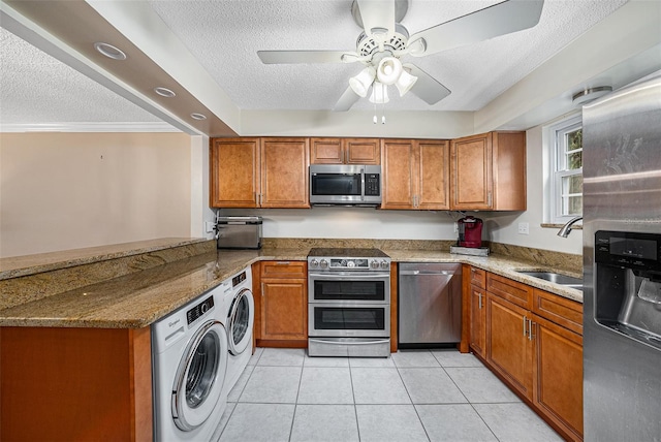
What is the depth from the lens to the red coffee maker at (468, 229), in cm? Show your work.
Edges: (469, 215), (469, 248)
Actual size parallel to the image plane ~ 34.8 cm
Size in the image = 248 - 215 = 33 px
Focal length ~ 280 px
Distance from the camera = focal length * actual size / size in the image = 280 * 34.8 / 33 = 295.3 cm
